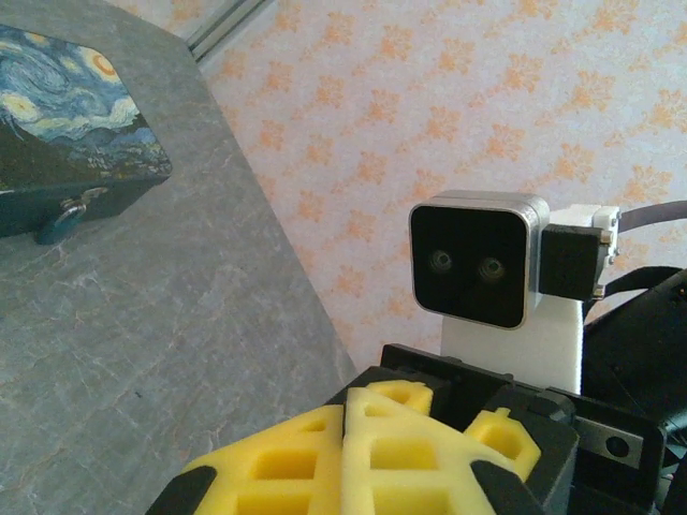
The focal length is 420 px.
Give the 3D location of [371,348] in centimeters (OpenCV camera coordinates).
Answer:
(5.6, 15.0, 70.5)

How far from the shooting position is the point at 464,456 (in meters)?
0.064

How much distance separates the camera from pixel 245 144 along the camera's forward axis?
743 mm

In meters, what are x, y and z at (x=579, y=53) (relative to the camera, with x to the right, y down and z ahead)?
(0.315, -0.269, 0.547)

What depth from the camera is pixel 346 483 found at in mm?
58

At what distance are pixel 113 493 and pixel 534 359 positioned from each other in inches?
11.44

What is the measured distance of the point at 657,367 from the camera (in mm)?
173

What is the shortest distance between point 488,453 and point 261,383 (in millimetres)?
422

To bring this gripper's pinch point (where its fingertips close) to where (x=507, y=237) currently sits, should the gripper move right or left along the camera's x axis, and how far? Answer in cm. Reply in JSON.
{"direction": "right", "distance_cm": 5.2}

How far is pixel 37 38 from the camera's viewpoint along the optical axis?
31.5 centimetres

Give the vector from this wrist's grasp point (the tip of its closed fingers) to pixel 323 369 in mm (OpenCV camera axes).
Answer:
(-21, 117, 484)

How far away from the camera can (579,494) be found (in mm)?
133

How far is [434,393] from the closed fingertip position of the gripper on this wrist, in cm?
5.5

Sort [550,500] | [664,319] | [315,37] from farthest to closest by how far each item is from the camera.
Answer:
[315,37] > [664,319] > [550,500]

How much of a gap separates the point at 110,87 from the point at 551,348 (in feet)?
1.269

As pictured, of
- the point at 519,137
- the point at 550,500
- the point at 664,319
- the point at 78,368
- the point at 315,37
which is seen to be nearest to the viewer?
the point at 550,500

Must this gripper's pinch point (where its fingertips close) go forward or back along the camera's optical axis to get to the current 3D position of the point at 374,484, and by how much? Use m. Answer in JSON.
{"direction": "back", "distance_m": 0.036}

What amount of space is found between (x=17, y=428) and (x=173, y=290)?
0.584 ft

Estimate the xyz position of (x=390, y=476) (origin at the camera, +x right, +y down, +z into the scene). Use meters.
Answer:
(0.007, 0.031, 0.060)

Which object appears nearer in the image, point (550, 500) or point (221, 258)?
point (550, 500)

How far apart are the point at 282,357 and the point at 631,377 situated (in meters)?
0.392

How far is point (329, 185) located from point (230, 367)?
365 millimetres

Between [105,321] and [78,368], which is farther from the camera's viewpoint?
[105,321]

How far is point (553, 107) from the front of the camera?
1.855 feet

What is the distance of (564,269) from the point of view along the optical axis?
13.0 cm

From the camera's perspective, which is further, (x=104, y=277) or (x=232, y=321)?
(x=232, y=321)

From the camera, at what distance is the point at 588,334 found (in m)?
0.202
